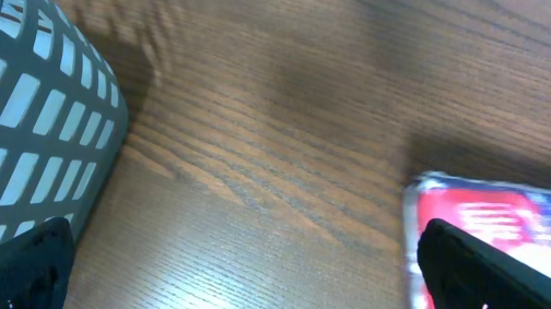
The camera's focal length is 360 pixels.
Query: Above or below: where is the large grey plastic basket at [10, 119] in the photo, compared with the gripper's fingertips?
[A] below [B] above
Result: B
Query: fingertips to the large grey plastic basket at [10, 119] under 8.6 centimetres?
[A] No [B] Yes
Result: A
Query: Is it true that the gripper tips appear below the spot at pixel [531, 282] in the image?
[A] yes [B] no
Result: B
